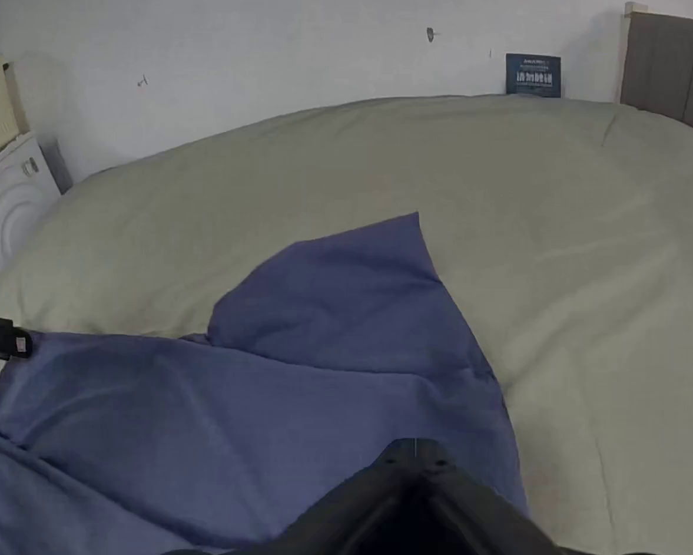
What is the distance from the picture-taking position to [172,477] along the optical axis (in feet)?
0.603

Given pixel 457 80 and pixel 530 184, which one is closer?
pixel 530 184

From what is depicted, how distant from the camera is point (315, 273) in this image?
26.9 cm

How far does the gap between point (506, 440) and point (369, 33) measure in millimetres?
1014

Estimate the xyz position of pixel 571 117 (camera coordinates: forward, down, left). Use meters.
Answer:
(0.542, -0.351, -0.451)

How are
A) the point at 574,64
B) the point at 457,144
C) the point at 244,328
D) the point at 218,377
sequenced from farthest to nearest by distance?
the point at 574,64
the point at 457,144
the point at 244,328
the point at 218,377

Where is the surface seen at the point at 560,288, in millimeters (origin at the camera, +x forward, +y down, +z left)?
(233, 7, -173)

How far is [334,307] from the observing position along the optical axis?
25.0cm

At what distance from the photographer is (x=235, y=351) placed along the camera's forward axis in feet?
0.791

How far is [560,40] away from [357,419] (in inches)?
43.55

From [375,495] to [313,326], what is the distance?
176mm

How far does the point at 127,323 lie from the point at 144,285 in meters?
0.060

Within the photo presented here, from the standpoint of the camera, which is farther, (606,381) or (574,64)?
(574,64)

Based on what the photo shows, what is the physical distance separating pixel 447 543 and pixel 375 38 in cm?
105.2

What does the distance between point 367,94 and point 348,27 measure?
0.706ft

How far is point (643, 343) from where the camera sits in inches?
6.98

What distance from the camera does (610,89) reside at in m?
0.721

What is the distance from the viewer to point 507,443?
0.151m

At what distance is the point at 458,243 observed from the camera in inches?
11.88

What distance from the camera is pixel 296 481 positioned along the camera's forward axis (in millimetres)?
172

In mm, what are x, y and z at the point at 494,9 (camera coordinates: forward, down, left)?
(682, -768, -363)

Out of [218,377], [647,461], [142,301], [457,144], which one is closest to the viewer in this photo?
[647,461]

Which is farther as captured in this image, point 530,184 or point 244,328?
point 530,184
